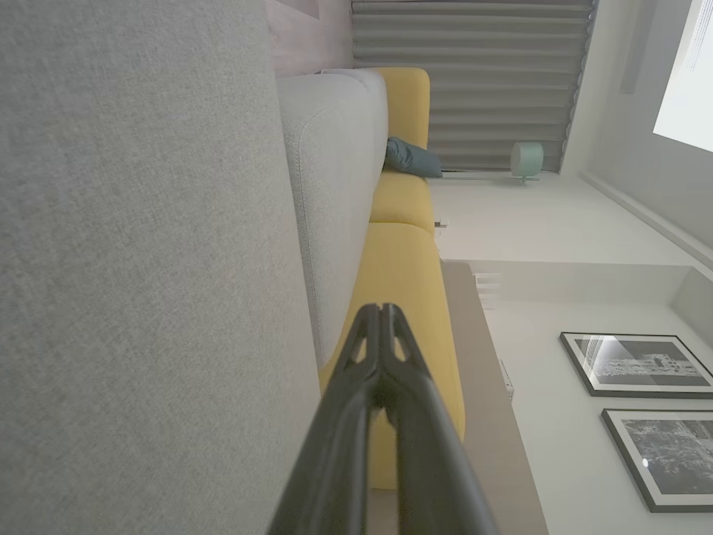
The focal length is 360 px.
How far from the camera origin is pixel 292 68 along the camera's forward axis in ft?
5.339

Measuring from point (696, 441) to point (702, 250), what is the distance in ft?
4.425

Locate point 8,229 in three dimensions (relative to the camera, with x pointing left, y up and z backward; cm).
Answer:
(11.2, 1.2, -12.0)

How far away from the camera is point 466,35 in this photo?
124.10 inches

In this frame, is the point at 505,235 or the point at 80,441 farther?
the point at 505,235

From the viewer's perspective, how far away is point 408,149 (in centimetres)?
248.0

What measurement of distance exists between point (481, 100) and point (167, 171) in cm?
375.3

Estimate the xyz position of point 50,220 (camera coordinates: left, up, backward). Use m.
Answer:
(0.109, 0.017, -0.133)

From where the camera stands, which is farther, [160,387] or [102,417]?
[160,387]

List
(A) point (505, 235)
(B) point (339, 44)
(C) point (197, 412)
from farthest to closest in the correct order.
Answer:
(B) point (339, 44), (A) point (505, 235), (C) point (197, 412)

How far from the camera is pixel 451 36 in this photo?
3171mm

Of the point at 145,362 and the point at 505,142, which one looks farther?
the point at 505,142

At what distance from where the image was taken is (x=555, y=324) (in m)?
1.936

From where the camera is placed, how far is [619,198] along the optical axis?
2833 millimetres

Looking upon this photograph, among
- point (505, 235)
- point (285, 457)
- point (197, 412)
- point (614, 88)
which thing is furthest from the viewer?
point (614, 88)

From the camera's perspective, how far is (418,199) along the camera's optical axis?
204.0cm

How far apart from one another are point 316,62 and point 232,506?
2.225 m

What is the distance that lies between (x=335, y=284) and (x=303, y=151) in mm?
292

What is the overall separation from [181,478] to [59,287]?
132 mm

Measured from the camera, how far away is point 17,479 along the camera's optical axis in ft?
0.401

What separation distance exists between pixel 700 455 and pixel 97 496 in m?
1.796

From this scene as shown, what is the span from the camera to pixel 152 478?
0.183 m

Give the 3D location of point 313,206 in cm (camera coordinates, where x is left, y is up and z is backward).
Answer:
(7.3, 10.6, -64.1)
